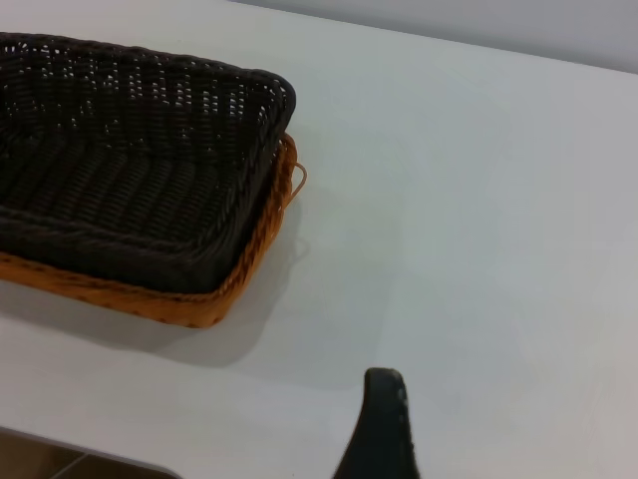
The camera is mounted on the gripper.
Estimate how far from the lens the surface at (437, 15) is.
Answer:
About 0.777 m
Estimate the real-world distance between the surface at (142, 164) and the surface at (351, 261).
Answer:
About 0.222 m
Guess how far the surface at (617, 417) is from the lens.
Answer:
About 0.490 m
Estimate the distance that separates the surface at (108, 67) and the surface at (300, 137).
Answer:
About 0.206 m
Work out how far the surface at (300, 137) is from the camera's viewpoint.
Answer:
About 0.652 m
Give the 3D distance separating the surface at (617, 417) and the surface at (219, 242).
Answer:
About 0.349 m
